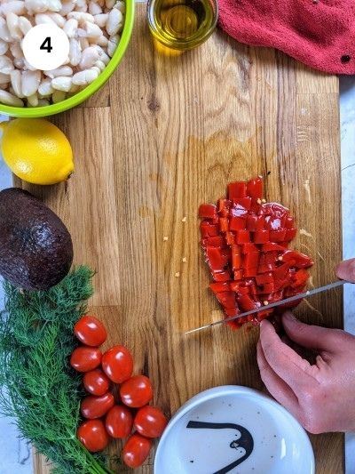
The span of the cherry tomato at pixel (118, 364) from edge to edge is 2.7 centimeters.
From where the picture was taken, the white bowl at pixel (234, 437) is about 81.0 centimeters away.
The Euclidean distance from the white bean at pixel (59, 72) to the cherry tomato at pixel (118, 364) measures 26.0 centimeters.
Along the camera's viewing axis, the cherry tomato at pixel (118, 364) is 78.3 centimeters out.
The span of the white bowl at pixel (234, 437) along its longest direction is 13.4 centimeters.
